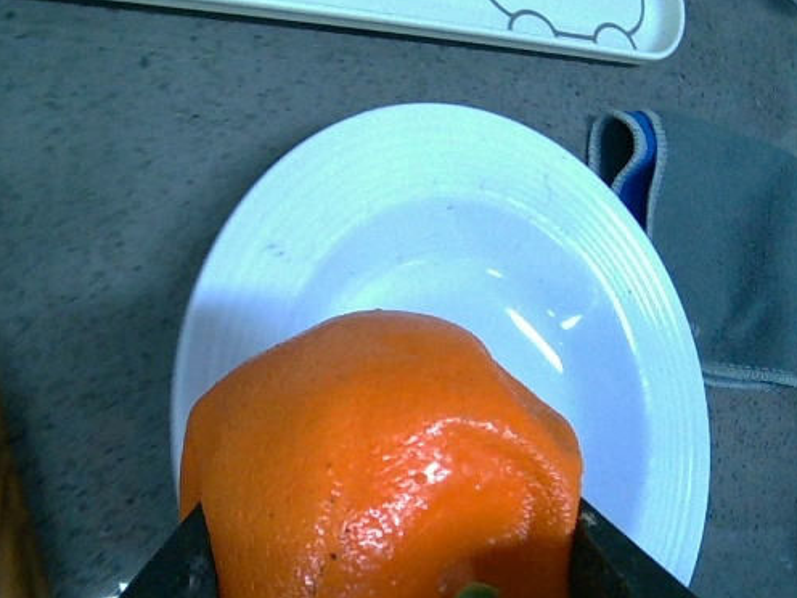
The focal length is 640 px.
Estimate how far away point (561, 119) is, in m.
0.30
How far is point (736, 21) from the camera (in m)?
0.40
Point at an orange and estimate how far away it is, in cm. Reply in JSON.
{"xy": [384, 537], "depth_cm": 7.9}
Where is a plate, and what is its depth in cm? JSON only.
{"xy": [460, 253], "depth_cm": 23.8}
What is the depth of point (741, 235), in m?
0.32
